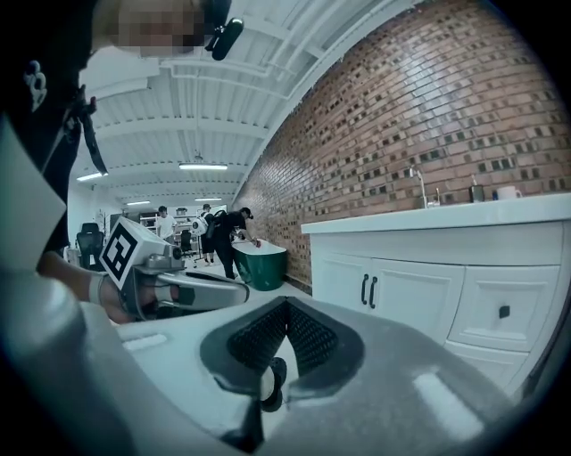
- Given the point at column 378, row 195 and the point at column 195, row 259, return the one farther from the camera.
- the point at column 195, row 259
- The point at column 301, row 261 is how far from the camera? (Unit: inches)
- 64.1 inches
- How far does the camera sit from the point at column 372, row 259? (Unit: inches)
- 16.6 inches
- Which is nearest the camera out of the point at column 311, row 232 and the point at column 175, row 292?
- the point at column 175, row 292
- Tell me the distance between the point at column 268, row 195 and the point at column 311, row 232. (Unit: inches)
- 74.1 inches
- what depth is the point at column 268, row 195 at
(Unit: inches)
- 93.3 inches
